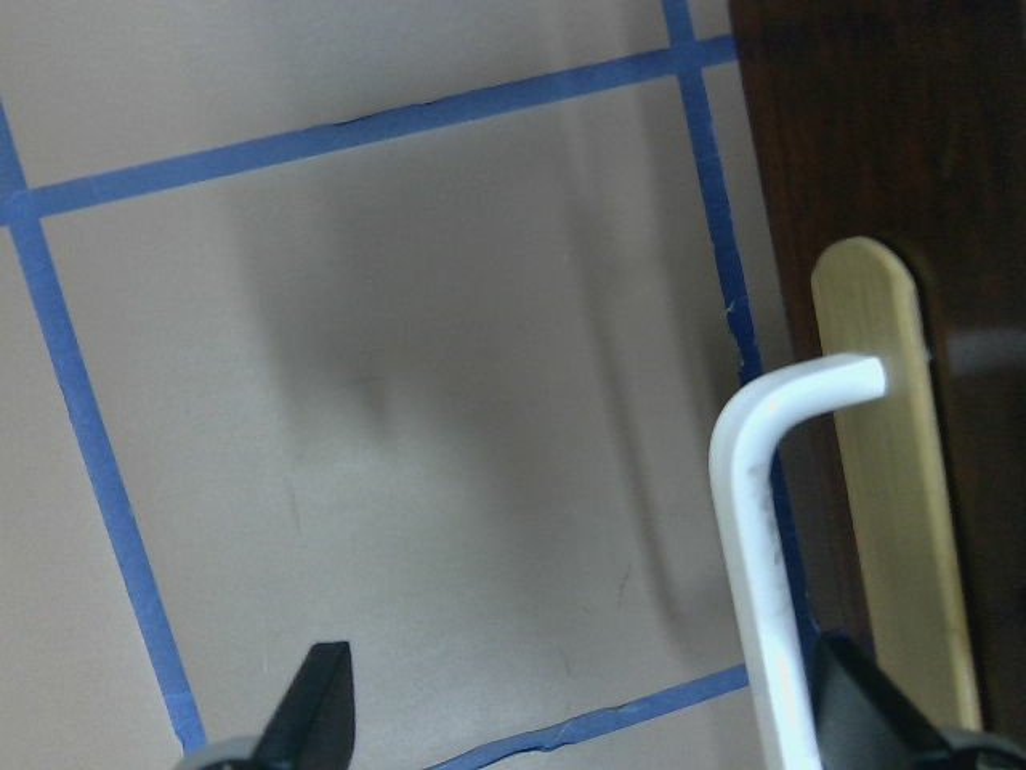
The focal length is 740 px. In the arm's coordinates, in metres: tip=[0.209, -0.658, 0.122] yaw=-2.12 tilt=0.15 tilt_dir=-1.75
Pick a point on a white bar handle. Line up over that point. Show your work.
White bar handle: pixel (781, 400)
Where the gripper would land: (505, 520)
Offset right in the picture ≈ 0.047 m
Offset up in the picture ≈ 0.053 m
Picture right, in the arm's axes = (cos(yaw), sin(yaw)) = (cos(-2.12), sin(-2.12)) = (-0.522, -0.853)
Picture up, in the arm's axes = (-sin(yaw), cos(yaw)) = (0.853, -0.522)
Move = offset right × picture right + offset up × picture up = 0.047 × (-0.522, -0.853) + 0.053 × (0.853, -0.522) = (0.021, -0.068) m
Target = tip + move = (0.209, -0.658) + (0.021, -0.068) = (0.230, -0.726) m
Length of the move = √(0.021² + (-0.068)²) = 0.071 m
Lined up before the move (within 0.02 m)? 0.071 ≥ 0.02, so no
